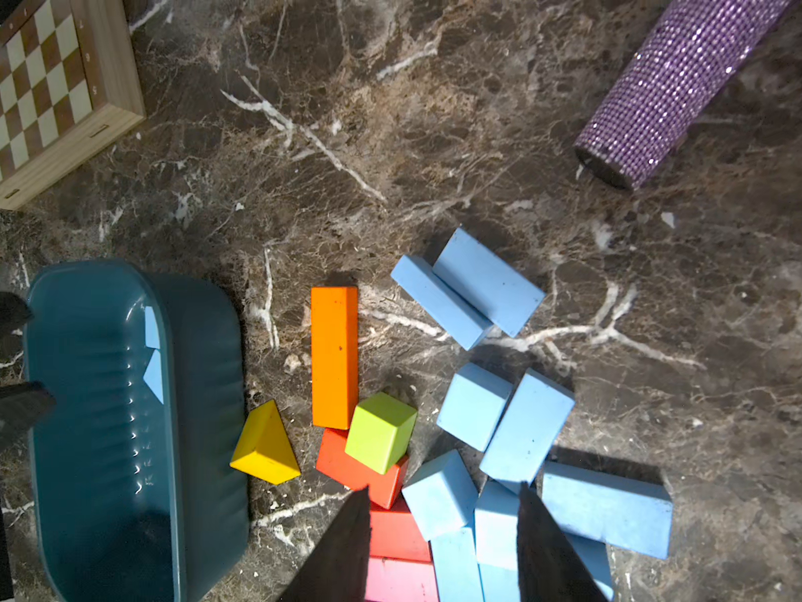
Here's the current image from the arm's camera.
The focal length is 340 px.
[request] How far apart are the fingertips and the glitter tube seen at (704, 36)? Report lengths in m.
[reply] 0.186m.
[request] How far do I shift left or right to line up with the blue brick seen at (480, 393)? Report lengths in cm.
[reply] Right 2.0cm.
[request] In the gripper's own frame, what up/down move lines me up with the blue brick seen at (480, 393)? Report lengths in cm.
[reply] Down 2.8cm.
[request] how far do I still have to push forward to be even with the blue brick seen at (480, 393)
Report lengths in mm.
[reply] 79mm.
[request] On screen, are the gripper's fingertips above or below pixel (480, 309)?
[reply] Below.
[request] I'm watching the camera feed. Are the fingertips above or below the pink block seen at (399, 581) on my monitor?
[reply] Above.
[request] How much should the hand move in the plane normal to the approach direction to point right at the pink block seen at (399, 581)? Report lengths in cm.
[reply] Left 2.7cm, down 15.5cm.
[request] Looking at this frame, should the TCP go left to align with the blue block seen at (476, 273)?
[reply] No.
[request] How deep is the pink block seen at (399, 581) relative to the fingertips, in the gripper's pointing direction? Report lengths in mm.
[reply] 59mm.
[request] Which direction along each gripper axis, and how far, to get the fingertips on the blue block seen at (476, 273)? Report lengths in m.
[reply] Right 0.019m, up 0.020m, forward 0.116m.
